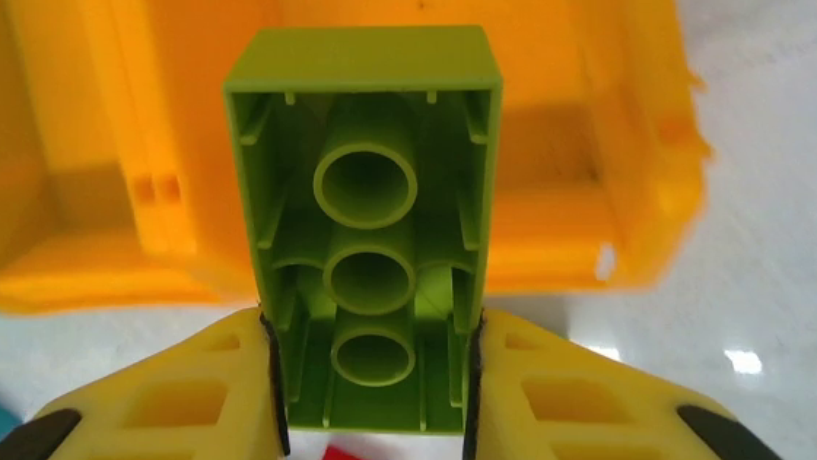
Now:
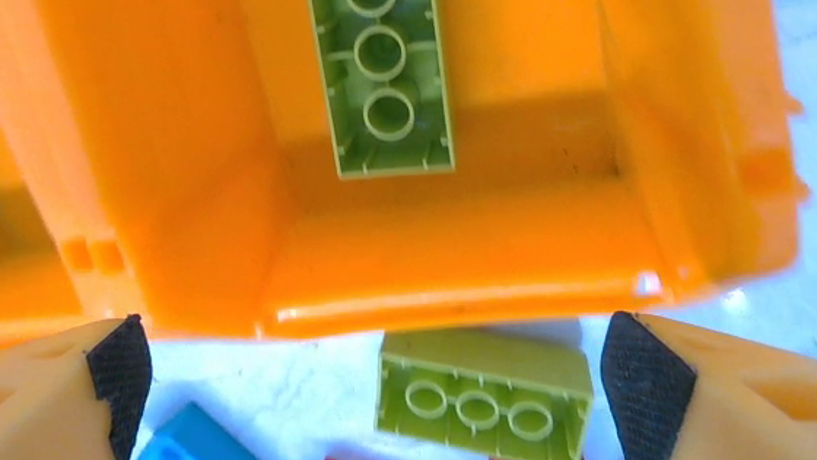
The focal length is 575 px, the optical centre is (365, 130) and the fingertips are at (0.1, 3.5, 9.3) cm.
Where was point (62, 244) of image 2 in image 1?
[131, 182]
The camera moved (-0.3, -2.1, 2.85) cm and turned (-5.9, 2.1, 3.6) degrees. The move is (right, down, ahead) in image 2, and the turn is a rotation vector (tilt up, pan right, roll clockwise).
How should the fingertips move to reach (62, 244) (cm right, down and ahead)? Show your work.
In image 1: (131, 182)
Lens distortion: small
Without the rotation = (131, 182) rotated by (5.9, -2.1, -3.6) degrees = (109, 138)
Parallax in y = 138 - 244 = -106 px
Pixels from centre = 138 - 130 = 8 px
Depth = (focal length * move down - pixels from centre * move ahead) / parallax = (575 * (-2.1) - 8 * 2.85) / (-106) = (-1207.5 - 22.8) / (-106) = -1230.3 / (-106) = 11.6 cm
Right of the camera = (x - centre x) * depth / focal length = (62 - 365) * 11.6 / 575 = -6.1 cm
Down from the camera = (y - centre y) * depth / focal length = (244 - 130) * 11.6 / 575 = 2.3 cm
Offset = (right, down, depth) - fingertips = (-6.1, 2.3, 11.6) - (0.1, 3.5, 9.3) = (-6.2, -1.2, 2.3) cm
Between the fingers? no
